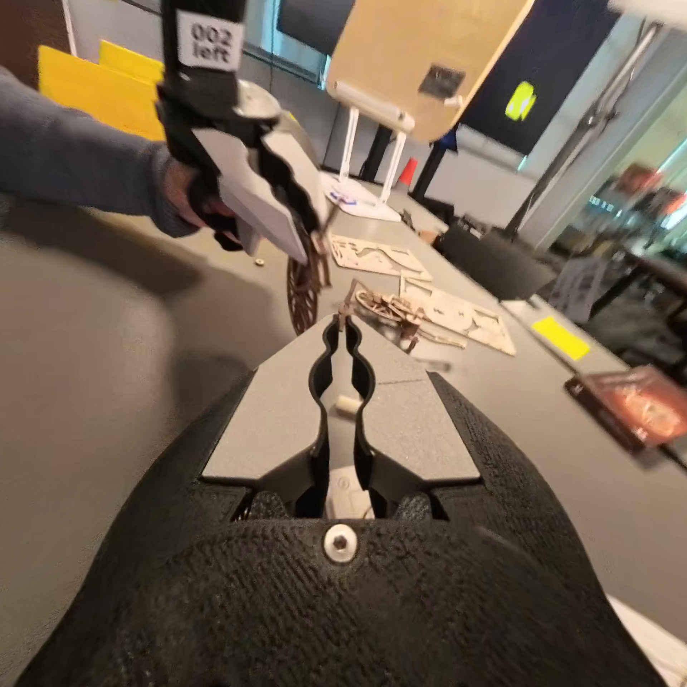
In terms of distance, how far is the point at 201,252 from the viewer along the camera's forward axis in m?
0.306

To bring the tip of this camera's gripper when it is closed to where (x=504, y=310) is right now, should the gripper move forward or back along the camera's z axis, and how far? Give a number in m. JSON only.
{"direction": "forward", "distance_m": 0.321}

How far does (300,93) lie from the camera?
2.372 meters

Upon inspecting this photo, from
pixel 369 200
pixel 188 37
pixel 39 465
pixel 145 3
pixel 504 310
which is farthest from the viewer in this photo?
pixel 145 3

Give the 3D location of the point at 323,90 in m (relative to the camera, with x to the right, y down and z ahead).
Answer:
(-0.165, -2.104, 2.395)

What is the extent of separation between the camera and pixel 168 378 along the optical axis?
7.52 inches

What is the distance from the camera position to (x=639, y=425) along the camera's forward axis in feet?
1.038

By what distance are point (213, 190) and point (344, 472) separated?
183 mm

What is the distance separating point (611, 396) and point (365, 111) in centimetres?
60.8

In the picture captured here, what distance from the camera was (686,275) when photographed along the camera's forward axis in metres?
1.708

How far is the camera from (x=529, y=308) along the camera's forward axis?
1.705 ft

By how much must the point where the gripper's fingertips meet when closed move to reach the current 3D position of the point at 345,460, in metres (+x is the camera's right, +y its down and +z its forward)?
(0.002, 0.091, 0.038)

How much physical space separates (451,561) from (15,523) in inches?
6.94

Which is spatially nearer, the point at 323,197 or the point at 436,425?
the point at 436,425

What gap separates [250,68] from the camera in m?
2.162

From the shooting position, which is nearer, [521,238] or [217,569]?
[217,569]

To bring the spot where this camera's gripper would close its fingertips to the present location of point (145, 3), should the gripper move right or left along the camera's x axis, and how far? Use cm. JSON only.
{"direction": "left", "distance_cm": 123.7}

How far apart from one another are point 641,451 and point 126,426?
0.480m

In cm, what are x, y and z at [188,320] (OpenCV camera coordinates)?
(-12.5, -1.9, 23.2)

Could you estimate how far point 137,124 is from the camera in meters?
0.344

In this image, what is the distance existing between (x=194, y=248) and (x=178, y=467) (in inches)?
11.73

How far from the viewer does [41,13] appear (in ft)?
5.025

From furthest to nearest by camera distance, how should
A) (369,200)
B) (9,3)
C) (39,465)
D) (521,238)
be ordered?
1. (521,238)
2. (9,3)
3. (369,200)
4. (39,465)

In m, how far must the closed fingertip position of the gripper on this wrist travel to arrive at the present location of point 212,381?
0.109

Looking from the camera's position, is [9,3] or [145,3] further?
[145,3]

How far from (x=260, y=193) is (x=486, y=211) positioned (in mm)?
4946

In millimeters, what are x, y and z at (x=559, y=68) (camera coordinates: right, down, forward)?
(1178, -1502, 1572)
